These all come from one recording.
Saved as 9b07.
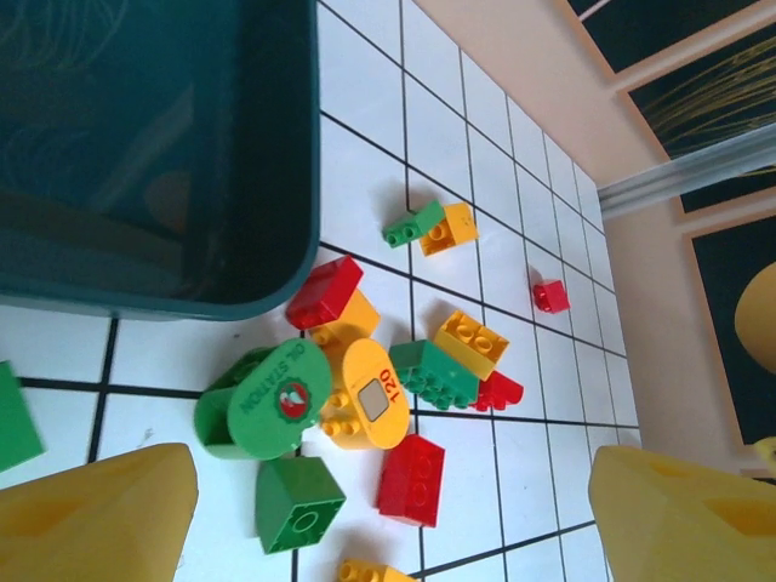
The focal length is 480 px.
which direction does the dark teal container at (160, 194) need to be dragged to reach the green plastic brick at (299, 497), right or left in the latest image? right
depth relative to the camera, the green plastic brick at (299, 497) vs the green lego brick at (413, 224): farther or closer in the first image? closer
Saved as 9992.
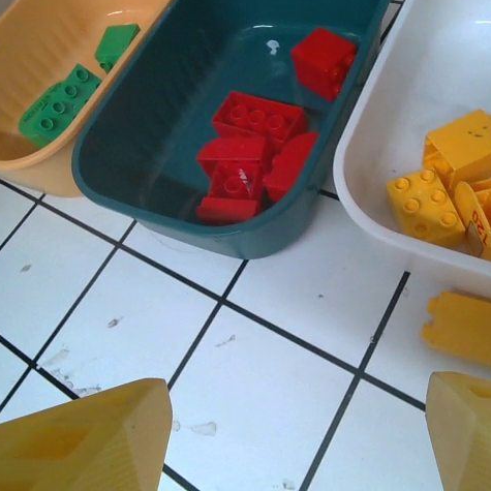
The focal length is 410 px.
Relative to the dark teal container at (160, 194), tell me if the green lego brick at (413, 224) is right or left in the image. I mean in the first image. right
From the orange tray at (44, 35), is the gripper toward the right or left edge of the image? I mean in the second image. right
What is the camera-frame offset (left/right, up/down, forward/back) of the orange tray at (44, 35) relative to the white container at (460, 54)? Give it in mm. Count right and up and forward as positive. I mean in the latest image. -366, 56, 79
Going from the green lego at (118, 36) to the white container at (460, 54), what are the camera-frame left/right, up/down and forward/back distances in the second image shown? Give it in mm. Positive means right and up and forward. 284, -40, -51
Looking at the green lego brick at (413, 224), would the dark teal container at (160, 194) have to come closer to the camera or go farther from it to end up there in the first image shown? farther
